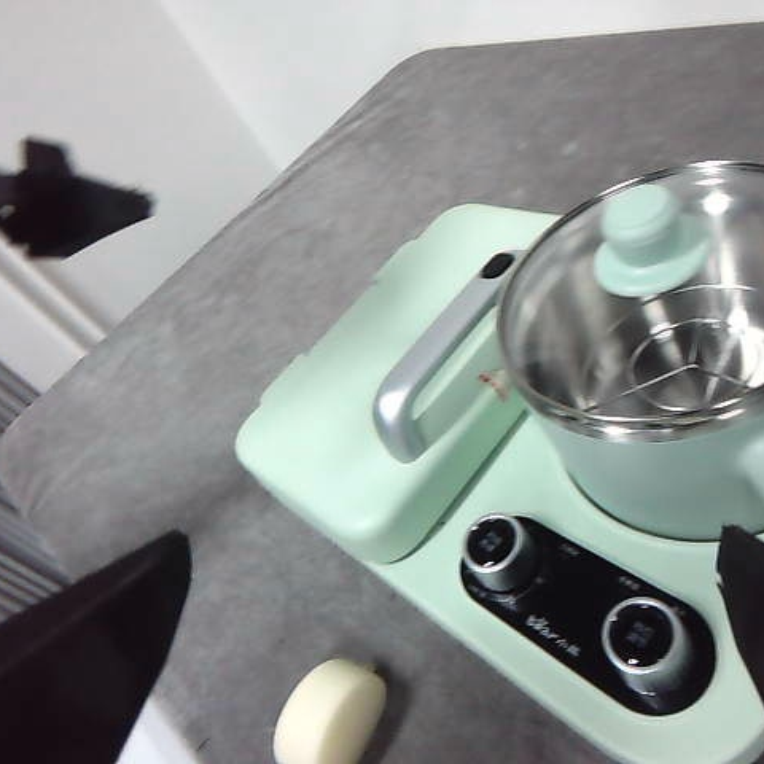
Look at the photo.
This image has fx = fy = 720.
> how much sideways and how much vertical for the gripper to target the smooth bun
Give it in millimeters. No need to be exact. Spell it out.
Sixty-four millimetres left, two hundred twenty millimetres down
> How much more forward travel do the fingers need to be level with the steamer? Give it in millimeters. No need to be exact. Spell it out.
Two hundred twenty-eight millimetres
> Tell me the sideways offset of the steamer relative to the end effector. Give it in millimeters. No need to be exact. Spell it out.
One hundred nineteen millimetres right
